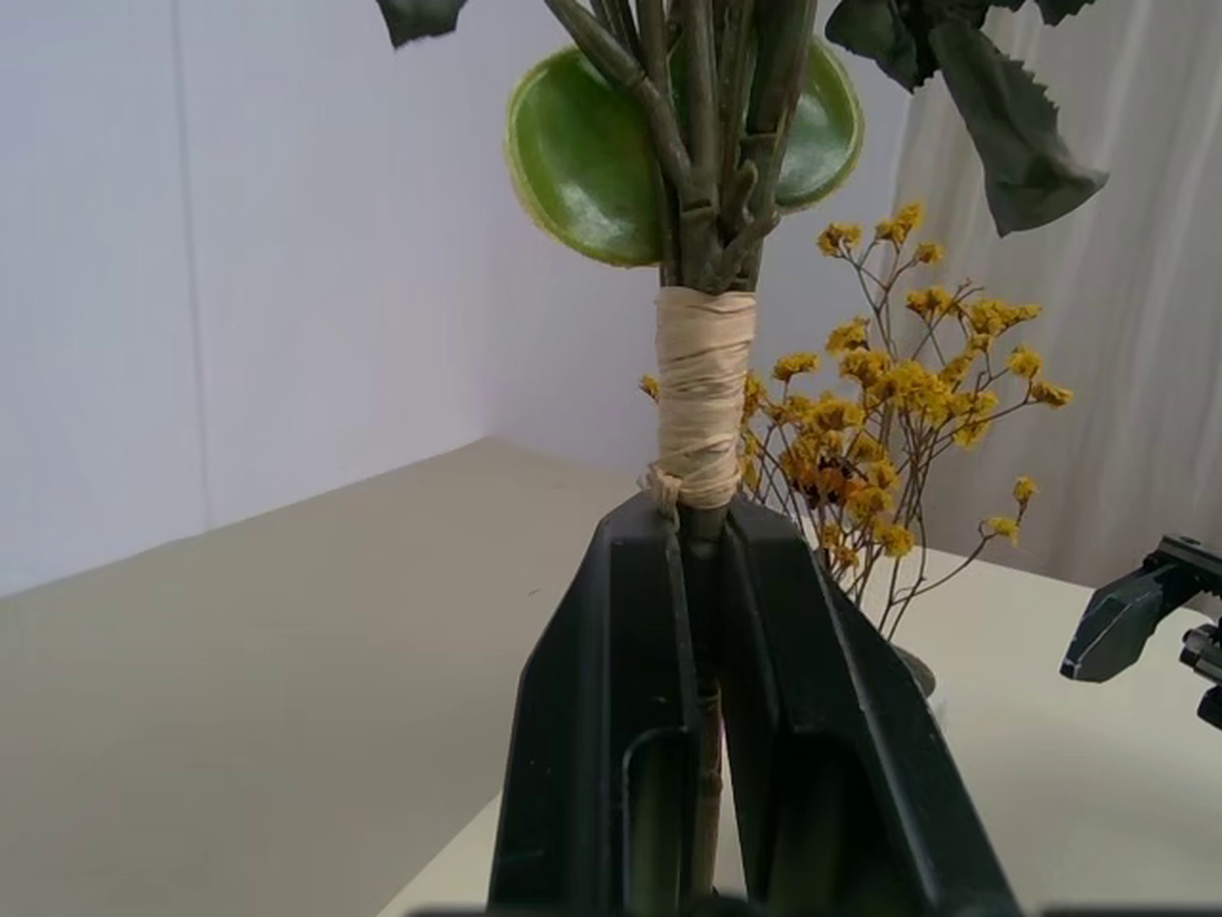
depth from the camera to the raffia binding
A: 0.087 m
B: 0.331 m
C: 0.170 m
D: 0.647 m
A
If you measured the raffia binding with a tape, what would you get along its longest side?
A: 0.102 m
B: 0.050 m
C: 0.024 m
C
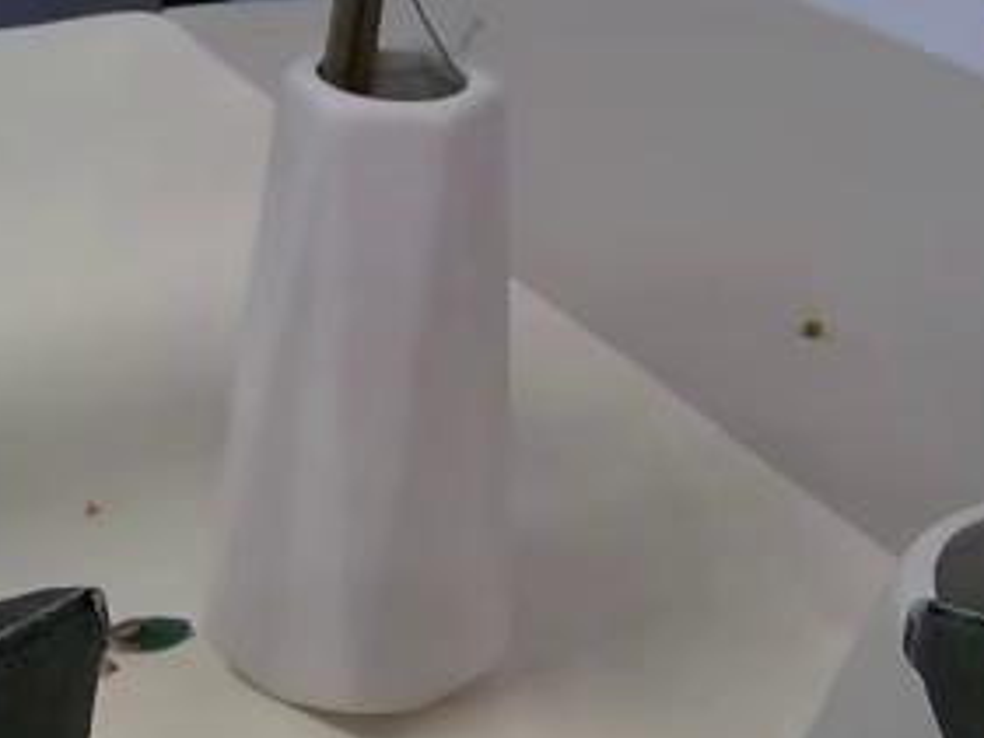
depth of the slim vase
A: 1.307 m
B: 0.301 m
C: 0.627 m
B
